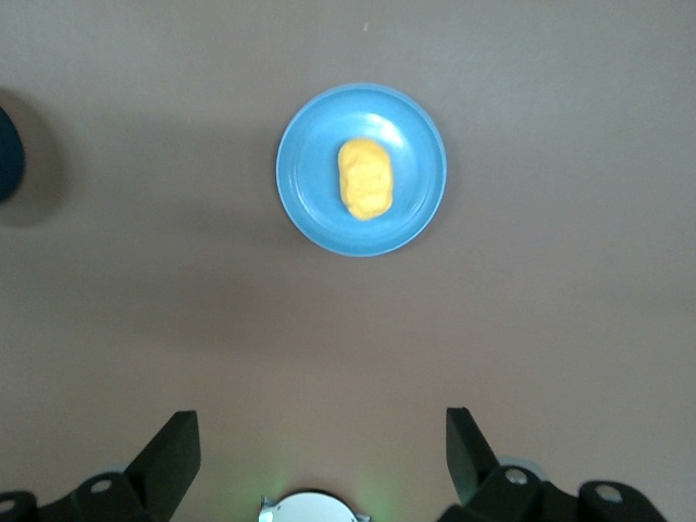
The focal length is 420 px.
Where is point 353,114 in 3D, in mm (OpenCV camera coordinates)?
(4, -169, 481)

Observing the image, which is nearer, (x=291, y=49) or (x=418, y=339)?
(x=291, y=49)

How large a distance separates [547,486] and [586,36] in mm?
492

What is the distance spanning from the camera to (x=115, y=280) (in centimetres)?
58.4

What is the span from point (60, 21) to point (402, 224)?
45.8 centimetres

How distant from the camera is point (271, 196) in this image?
20.75 inches

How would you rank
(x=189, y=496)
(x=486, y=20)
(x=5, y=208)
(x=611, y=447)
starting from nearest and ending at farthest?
(x=486, y=20), (x=5, y=208), (x=611, y=447), (x=189, y=496)

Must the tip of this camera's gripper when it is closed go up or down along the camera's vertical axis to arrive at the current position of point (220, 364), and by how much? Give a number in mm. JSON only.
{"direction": "down", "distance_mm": 91}

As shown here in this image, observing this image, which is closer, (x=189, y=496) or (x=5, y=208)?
(x=5, y=208)

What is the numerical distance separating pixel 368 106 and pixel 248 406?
0.463m

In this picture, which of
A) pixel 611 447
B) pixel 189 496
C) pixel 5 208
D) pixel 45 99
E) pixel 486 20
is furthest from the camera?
pixel 189 496

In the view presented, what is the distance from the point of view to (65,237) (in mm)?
569

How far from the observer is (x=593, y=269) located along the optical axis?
526 millimetres

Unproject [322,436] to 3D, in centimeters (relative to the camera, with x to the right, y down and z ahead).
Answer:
(-4.4, 27.0, 65.0)

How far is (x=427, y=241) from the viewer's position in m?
0.532

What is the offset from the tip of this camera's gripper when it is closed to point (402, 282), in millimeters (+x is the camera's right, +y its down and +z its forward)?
(79, -34, 389)

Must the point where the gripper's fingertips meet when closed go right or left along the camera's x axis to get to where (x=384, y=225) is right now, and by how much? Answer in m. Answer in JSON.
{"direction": "right", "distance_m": 0.052}

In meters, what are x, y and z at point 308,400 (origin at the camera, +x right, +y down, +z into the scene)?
(-0.063, 0.206, 0.627)

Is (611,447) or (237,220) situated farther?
(611,447)

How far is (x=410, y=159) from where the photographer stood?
492 millimetres

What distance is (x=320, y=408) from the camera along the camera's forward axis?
631 mm

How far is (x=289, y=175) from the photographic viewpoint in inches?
19.68

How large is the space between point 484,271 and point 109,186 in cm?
49.5

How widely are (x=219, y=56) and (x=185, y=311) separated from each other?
0.336 meters

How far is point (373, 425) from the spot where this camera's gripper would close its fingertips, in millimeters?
509

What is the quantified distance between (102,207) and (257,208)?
20.8 cm

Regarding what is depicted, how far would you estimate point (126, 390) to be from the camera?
0.649 m
